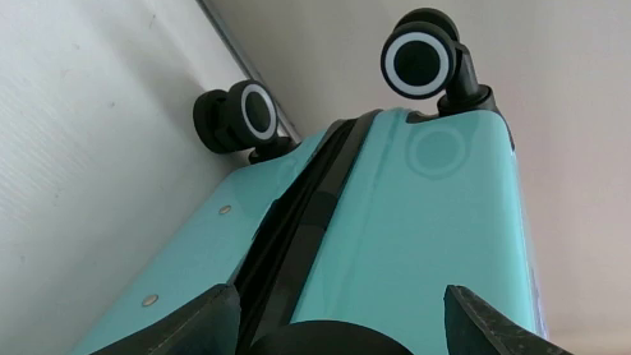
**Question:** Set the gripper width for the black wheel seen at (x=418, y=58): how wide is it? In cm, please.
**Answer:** 5 cm

